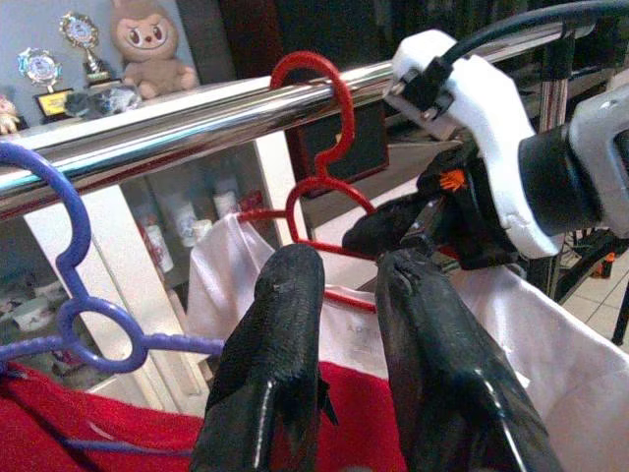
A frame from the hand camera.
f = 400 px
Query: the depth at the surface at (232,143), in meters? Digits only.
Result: 0.187
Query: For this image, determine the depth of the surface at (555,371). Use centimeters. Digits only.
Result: 21.1
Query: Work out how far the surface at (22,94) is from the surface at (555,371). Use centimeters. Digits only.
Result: 95.7
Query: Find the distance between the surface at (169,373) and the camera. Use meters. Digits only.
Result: 0.736
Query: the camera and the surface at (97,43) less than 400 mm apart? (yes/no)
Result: No.
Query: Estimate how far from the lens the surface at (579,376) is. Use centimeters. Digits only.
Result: 20.5
